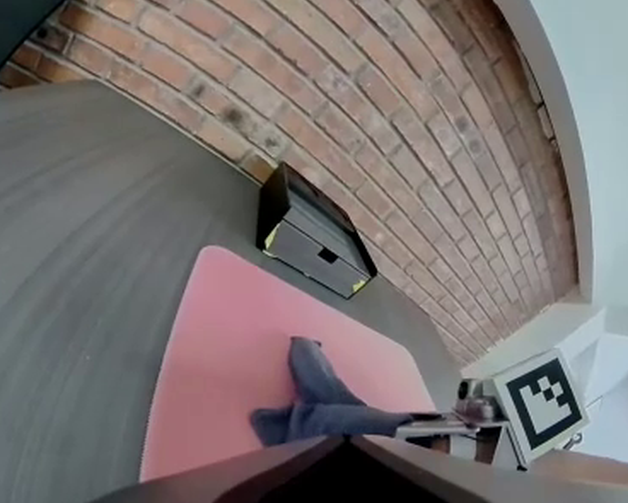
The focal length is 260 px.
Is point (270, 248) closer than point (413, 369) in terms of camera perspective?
Yes

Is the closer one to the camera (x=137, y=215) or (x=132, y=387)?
(x=132, y=387)

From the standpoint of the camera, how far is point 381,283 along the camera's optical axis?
2.379 feet

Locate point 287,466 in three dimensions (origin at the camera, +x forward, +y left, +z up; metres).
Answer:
(0.064, 0.010, -0.067)

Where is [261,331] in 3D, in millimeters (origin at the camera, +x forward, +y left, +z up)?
(251, 54, -80)

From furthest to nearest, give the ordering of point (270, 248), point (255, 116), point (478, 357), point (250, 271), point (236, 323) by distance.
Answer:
point (478, 357) → point (255, 116) → point (270, 248) → point (250, 271) → point (236, 323)

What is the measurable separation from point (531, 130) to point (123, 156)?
91.6cm

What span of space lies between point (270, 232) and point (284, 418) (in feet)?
0.833

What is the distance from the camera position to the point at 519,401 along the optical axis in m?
0.117

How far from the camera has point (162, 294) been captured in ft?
0.676

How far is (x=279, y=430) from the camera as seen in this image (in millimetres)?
170

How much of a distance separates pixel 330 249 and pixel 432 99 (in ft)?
1.478

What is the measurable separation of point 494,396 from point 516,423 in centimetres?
2.5

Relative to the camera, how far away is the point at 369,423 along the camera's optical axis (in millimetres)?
155

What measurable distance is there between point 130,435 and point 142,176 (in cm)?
30.8

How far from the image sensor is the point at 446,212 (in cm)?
69.7

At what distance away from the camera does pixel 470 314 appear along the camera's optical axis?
3.134 feet

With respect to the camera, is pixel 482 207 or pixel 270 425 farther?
pixel 482 207

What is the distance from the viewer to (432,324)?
854 mm

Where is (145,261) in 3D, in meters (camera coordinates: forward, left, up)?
(0.219, 0.153, -0.003)

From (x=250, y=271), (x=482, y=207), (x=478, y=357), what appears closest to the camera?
(x=250, y=271)

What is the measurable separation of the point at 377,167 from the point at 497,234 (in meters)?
0.492

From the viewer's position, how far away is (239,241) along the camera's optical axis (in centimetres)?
36.1
